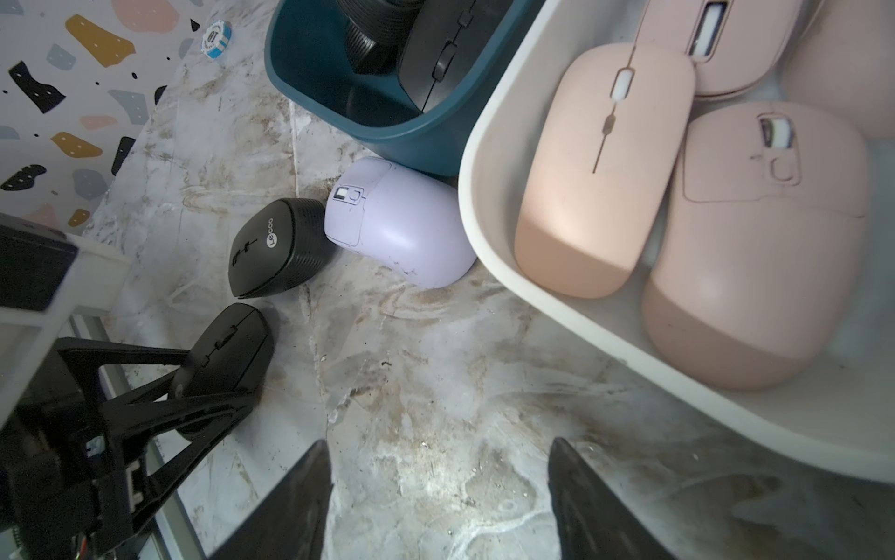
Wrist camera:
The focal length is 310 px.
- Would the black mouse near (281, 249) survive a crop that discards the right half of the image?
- yes
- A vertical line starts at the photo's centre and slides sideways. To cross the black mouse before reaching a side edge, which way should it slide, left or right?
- left
